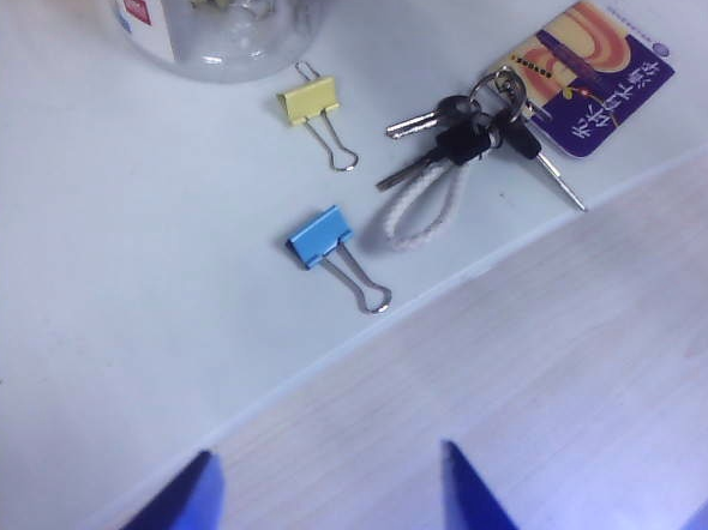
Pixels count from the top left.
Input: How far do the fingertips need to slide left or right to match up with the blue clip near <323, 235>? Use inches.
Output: Should be 0.7 inches to the left.
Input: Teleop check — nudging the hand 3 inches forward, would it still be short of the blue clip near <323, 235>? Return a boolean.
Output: True
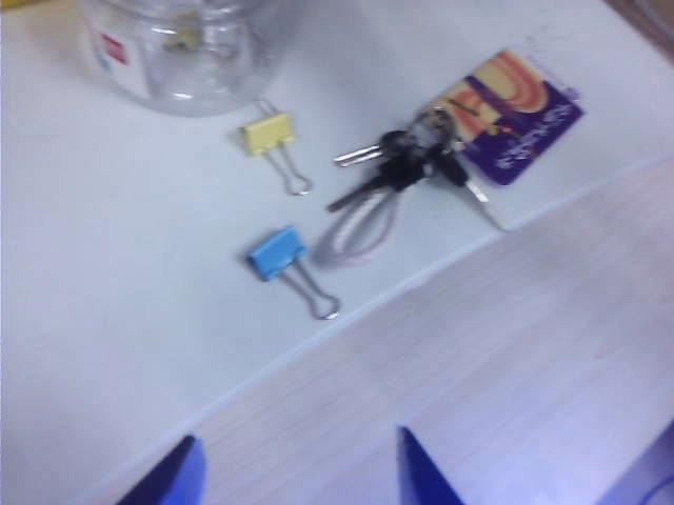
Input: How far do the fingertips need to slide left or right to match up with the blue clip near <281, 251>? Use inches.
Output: Should be 0.9 inches to the left.
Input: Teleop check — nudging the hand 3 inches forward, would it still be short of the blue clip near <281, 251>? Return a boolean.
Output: True
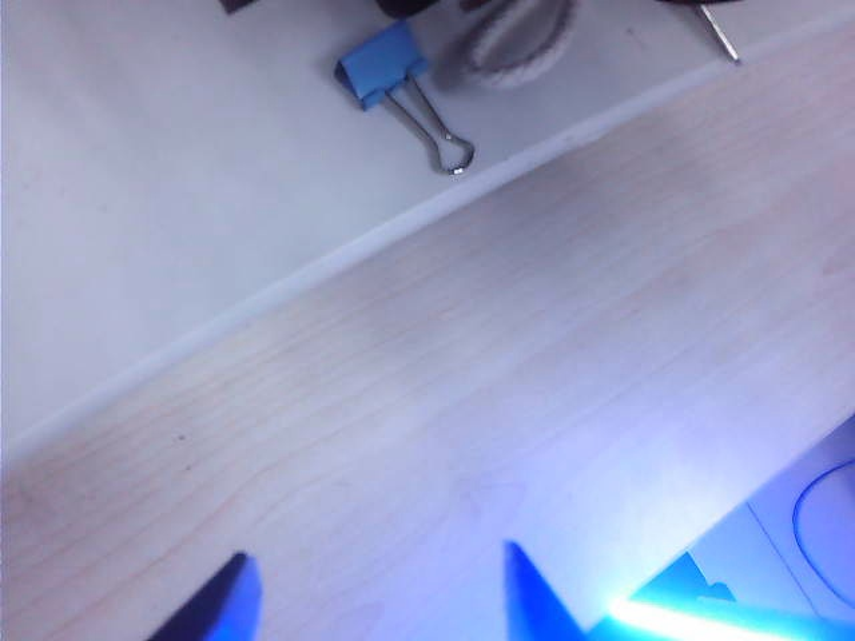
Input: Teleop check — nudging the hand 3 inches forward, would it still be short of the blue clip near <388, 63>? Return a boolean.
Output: True
